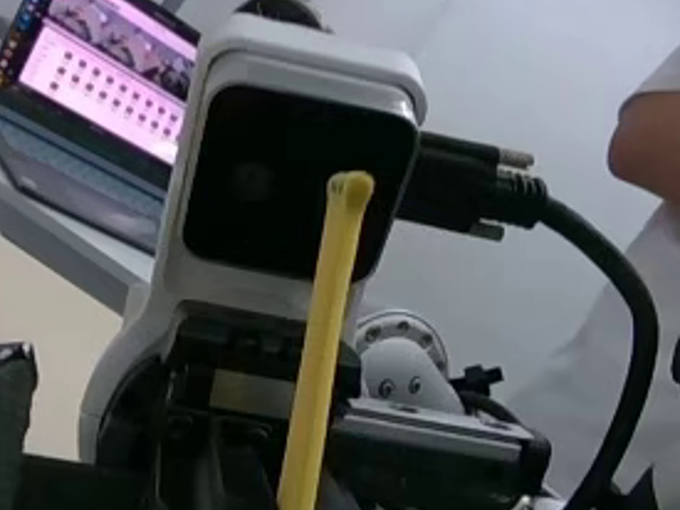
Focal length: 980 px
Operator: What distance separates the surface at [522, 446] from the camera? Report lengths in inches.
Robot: 8.3 inches
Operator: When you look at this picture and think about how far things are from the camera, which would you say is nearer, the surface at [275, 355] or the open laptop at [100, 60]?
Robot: the surface at [275, 355]
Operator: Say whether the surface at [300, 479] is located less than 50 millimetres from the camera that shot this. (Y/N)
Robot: N
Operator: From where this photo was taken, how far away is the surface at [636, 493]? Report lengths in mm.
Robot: 365 millimetres
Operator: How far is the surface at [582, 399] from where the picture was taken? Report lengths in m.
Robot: 0.870 metres
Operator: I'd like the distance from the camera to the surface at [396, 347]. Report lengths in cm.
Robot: 30.6 centimetres
